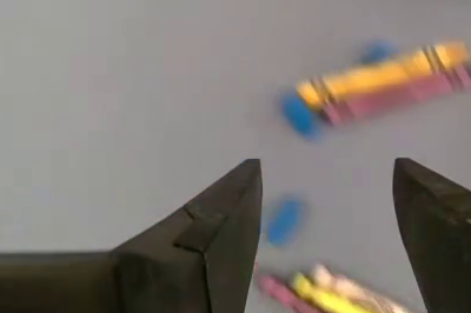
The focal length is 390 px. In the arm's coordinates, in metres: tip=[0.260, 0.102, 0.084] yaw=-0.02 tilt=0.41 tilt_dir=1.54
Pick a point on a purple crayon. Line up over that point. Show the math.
Purple crayon: at (359, 106)
Spot straight below the gripper: (314, 159)
Offset right in the picture ≈ 0.023 m
Offset up in the picture ≈ 0.027 m
Picture right, in the arm's axes = (cos(yaw), sin(yaw)) = (cos(-0.02), sin(-0.02)) = (1.000, -0.020)
Picture up, in the arm's axes = (-sin(yaw), cos(yaw)) = (0.020, 1.000)
Move = offset right × picture right + offset up × picture up = 0.023 × (1.000, -0.020) + 0.027 × (0.020, 1.000) = (0.024, 0.027) m
New position = tip + move = (0.260, 0.102) + (0.024, 0.027) = (0.284, 0.129) m
Length of the move = √(0.024² + 0.027²) = 0.036 m
Lined up before moving (within 0.02 m)? 0.036 ≥ 0.02, so no
